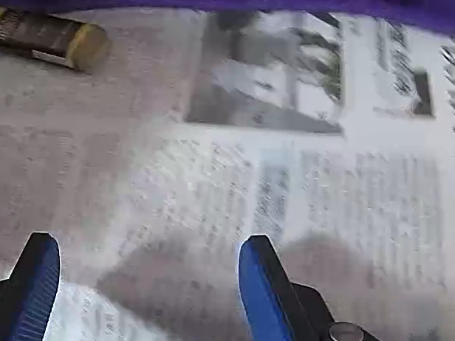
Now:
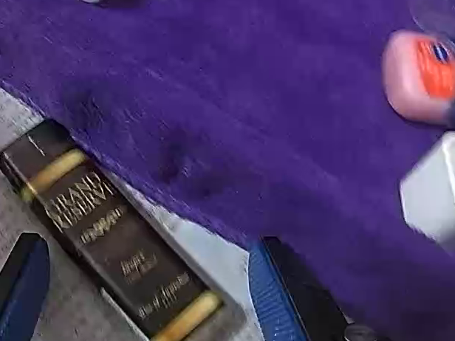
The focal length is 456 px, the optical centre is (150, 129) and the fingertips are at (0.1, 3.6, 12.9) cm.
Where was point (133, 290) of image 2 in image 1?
[46, 40]
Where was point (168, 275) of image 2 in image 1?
[61, 26]
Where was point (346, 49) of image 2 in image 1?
out of view
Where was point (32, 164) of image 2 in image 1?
out of view
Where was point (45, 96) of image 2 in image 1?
out of view
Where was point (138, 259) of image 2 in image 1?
[44, 27]
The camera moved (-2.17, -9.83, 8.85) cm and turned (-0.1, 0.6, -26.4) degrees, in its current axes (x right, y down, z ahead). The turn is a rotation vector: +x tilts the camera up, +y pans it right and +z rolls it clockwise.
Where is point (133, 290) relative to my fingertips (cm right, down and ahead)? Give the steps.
Match in image 1: (46, 40)
Lens distortion: small
Corrected for the turn = (46, 40) rotated by (0.1, -0.6, 26.4) degrees = (92, 1)
Parallax in y = 1 − 290 = -289 px
Pixels from centre = 1 − 129 = -128 px
Depth = (focal length × move down − pixels from centre × move ahead) ÷ parallax = (456 × (-9.83) − (-128) × 8.85) ÷ (-289) = (-4482.48 − (-1132.8)) ÷ (-289) = -3349.68 ÷ (-289) = 11.6 cm
Right of the camera ≈ -0.4 cm
Down from the camera ≈ 4.3 cm
Offset = (right, down, depth) − fingertips = (-0.4, 4.3, 11.6) − (0.1, 3.6, 12.9) = (-0.5, 0.7, -1.3) cm
Would the fingertips close on that exact spot? yes
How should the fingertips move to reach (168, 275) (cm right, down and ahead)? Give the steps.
Match in image 1: (61, 26)
Lens distortion: small
Corrected for the turn = (61, 26) rotated by (0.1, -0.6, 26.4) degrees = (112, -5)
Parallax in y = -5 − 275 = -280 px
Pixels from centre = -5 − 129 = -134 px
Depth = (focal length × move down − pixels from centre × move ahead) ÷ parallax = (456 × (-9.83) − (-134) × 8.85) ÷ (-280) = (-4482.48 − (-1185.9)) ÷ (-280) = -3296.58 ÷ (-280) = 11.8 cm
Right of the camera = (x − centre x) × depth ÷ focal length = (168 − 150) × 11.8 ÷ 456 = 0.5 cm
Down from the camera = (y − centre y) × depth ÷ focal length = (275 − 129) × 11.8 ÷ 456 = 3.8 cm
Offset = (right, down, depth) − fingertips = (0.5, 3.8, 11.8) − (0.1, 3.6, 12.9) = (0.4, 0.2, -1.1) cm
Would the fingertips close on that exact spot? yes
